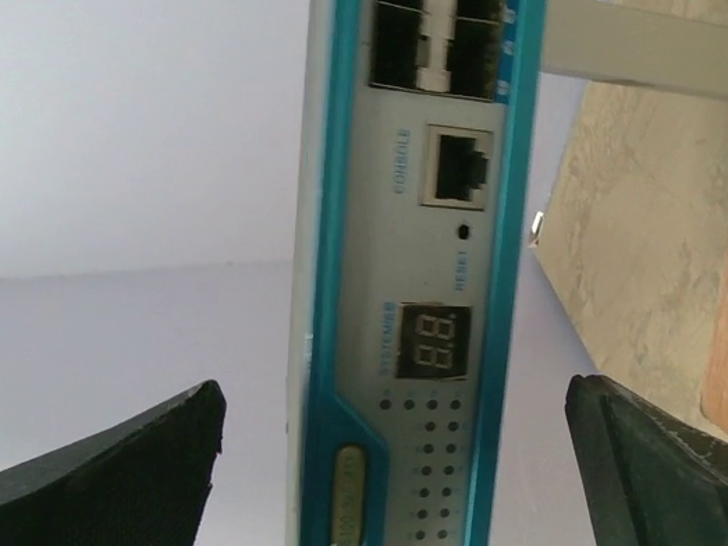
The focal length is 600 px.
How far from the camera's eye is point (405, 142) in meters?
0.114

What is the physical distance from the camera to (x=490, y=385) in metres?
0.123

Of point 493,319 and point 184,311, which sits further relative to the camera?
point 184,311

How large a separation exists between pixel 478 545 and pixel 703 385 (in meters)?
0.395

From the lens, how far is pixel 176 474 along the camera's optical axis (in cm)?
11.8

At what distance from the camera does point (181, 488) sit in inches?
4.76

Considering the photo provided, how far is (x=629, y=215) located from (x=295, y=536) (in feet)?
1.678

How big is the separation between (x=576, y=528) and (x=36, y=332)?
0.585m

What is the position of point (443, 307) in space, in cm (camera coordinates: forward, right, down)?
(11.9, 1.6, 0.7)

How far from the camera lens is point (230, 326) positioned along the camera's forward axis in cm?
68.8

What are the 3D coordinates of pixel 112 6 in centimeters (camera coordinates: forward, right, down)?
(54.9, -21.5, -23.0)

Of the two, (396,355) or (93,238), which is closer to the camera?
(396,355)

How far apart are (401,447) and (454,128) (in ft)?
0.214

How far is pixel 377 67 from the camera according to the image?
111mm

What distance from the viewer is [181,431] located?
0.121 metres

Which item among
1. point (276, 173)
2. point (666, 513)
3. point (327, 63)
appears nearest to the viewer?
point (666, 513)

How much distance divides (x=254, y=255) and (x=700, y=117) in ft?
1.688

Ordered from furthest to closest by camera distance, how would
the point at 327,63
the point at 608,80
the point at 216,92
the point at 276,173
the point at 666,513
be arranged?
the point at 276,173, the point at 216,92, the point at 608,80, the point at 327,63, the point at 666,513

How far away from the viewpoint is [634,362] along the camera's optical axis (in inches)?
21.87

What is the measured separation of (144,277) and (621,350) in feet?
1.796

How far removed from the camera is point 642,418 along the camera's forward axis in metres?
0.107

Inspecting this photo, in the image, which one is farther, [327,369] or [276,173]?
[276,173]

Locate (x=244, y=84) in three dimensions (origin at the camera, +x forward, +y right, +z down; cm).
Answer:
(60.7, -11.5, -18.4)
